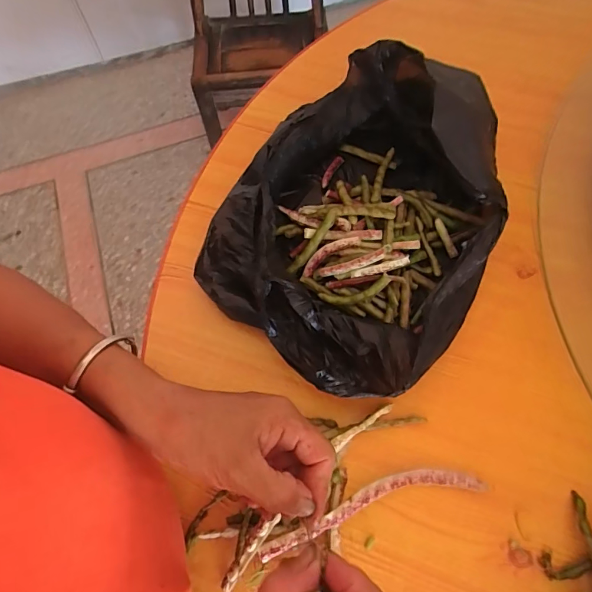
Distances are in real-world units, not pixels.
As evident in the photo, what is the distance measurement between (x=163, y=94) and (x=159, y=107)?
5.4 cm

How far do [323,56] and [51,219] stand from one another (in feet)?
3.615

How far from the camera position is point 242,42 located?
110.6 cm

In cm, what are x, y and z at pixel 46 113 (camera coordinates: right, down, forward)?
(-85.6, -62.7, 144.7)

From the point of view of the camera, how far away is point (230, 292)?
37.2 centimetres

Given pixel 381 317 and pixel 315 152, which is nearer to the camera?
pixel 381 317

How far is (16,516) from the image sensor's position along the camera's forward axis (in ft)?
0.567

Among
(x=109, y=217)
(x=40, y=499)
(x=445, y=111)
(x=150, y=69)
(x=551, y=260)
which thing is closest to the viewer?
(x=40, y=499)

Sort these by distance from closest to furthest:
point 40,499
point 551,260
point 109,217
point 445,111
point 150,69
point 40,499, point 445,111, point 551,260, point 109,217, point 150,69

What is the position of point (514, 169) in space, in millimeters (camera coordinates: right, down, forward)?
(224, -130, 433)

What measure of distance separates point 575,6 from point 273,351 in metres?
0.592

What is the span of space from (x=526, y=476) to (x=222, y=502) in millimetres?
241

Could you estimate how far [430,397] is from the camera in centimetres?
35.7

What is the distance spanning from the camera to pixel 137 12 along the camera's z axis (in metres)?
1.349

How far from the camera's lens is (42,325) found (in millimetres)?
271

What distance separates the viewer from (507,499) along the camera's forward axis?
1.072 ft

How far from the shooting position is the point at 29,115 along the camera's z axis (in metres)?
1.419

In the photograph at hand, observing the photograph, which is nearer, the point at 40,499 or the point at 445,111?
the point at 40,499

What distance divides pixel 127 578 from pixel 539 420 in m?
0.324

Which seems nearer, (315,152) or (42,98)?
(315,152)

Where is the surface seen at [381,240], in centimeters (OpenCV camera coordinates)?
(7.7, -5.0, 38.1)

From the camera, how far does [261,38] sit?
1.106 metres

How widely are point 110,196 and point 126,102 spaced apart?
15.08 inches
